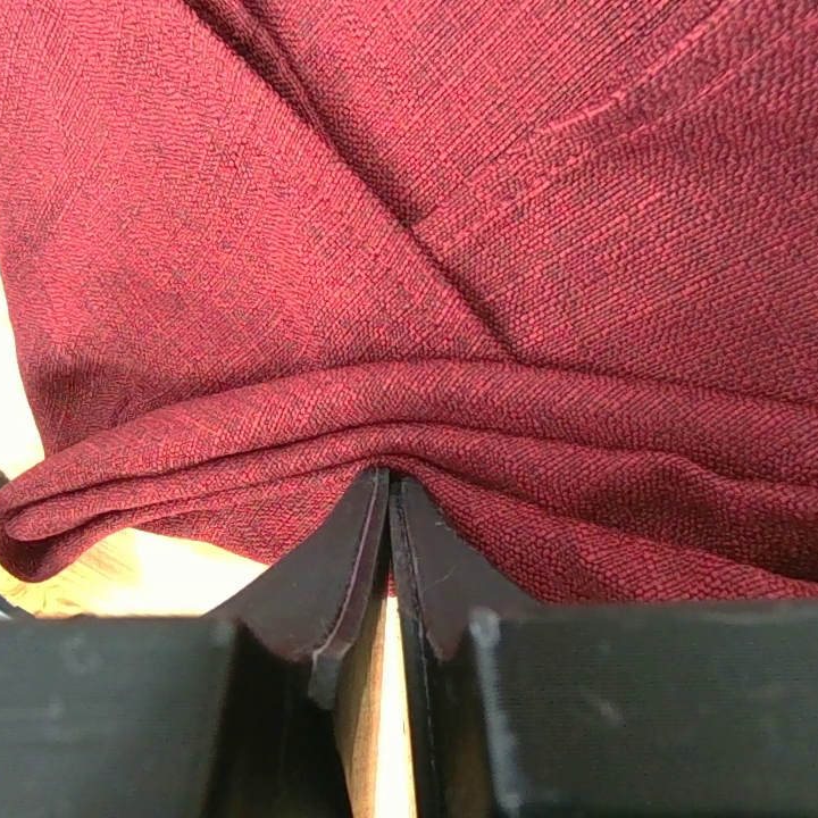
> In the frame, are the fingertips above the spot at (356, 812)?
Yes.
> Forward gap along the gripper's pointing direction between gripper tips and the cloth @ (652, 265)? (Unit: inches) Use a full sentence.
Along the gripper's pointing direction, the cloth lies ahead of the fingertips by 0.3 inches.
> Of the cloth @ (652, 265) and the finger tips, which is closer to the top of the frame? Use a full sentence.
The cloth @ (652, 265) is nearer the top of the frame than the finger tips.
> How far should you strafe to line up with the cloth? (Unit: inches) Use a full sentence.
The left-right offset of the cloth with respect to the end effector is 1.6 inches right.
